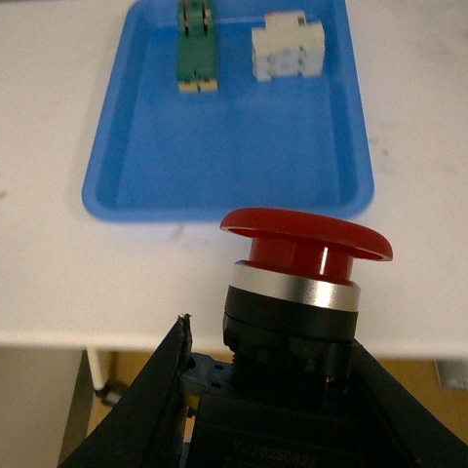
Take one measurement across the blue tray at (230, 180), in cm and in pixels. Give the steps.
Physical size ≈ 26.7 cm
Edges: (102, 111), (362, 111)
Size in the image = 362 - 102 = 260 px
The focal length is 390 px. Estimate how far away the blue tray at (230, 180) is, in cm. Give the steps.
Distance from the camera = focal length * physical size / size in the image = 390 * 26.7 / 260 = 40.0 cm
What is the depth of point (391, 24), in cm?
47.3
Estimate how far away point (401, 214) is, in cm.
35.8
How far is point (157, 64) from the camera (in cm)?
47.5
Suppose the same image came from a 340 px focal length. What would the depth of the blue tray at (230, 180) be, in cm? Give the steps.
Distance from the camera = focal length * physical size / size in the image = 340 * 26.7 / 260 = 34.9 cm
